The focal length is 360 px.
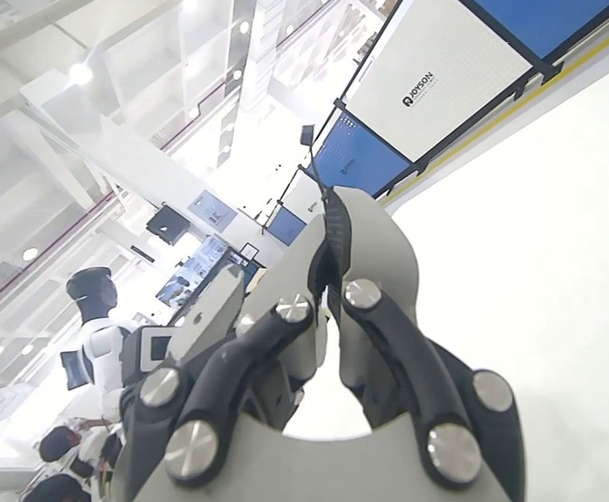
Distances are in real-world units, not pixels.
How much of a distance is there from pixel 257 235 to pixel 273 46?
447.3 cm

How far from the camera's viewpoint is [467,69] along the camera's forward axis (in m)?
2.041

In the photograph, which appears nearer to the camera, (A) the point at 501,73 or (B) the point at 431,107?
(A) the point at 501,73

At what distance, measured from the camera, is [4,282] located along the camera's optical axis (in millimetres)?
6528

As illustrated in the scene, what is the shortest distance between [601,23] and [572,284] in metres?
2.209

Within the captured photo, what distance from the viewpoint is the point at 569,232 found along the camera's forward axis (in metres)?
0.257

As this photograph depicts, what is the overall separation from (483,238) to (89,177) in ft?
23.900

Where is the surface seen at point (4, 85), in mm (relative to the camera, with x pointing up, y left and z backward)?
(1889, 3334, -3940)

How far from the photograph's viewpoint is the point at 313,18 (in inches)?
265.85

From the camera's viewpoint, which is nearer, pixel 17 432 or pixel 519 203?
pixel 519 203

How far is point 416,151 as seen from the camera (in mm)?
2785

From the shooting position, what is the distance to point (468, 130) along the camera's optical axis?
2383 mm

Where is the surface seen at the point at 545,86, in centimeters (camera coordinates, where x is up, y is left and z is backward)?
(94.9, -139.4, -173.7)

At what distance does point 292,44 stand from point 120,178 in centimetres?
463.2

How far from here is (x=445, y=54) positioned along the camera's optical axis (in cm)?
204.7

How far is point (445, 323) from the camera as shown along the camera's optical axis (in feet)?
1.111

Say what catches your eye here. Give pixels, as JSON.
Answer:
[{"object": "zip tie", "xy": [313, 161]}]

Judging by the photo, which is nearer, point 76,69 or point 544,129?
point 544,129
